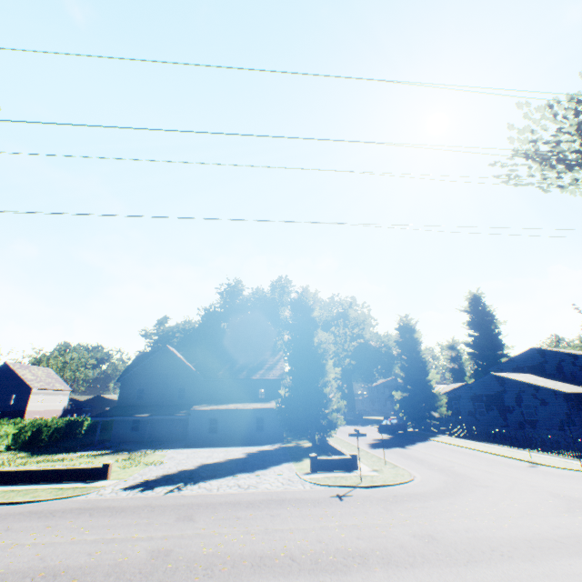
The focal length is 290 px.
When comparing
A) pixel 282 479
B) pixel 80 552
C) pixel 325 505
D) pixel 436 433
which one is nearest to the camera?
pixel 80 552

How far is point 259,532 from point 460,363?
7123 cm

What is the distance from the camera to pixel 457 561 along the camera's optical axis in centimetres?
774

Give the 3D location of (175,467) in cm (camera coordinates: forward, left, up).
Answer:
(1967, 778, -1196)

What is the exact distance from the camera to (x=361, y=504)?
1208 cm

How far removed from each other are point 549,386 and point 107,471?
37.9 meters

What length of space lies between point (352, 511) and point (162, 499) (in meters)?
8.41

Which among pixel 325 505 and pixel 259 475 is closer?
pixel 325 505

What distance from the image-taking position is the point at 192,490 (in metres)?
14.3

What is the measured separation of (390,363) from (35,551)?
225ft

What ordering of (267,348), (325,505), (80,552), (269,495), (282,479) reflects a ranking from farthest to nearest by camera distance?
(267,348)
(282,479)
(269,495)
(325,505)
(80,552)

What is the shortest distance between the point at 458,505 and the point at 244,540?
8670 mm

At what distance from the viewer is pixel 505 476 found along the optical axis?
15914 mm

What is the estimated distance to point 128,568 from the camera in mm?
7691

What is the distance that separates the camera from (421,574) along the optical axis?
722 cm

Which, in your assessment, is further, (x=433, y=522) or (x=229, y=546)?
(x=433, y=522)

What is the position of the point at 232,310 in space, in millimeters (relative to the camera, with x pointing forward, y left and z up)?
(57781, 11647, -3882)

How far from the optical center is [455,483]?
14742 millimetres

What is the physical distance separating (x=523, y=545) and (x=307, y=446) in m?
21.6

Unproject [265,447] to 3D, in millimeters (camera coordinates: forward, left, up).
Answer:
(27453, 2445, -14799)

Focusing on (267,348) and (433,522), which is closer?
(433,522)

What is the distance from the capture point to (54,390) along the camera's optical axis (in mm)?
53875

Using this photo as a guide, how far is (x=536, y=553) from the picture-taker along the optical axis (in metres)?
8.05
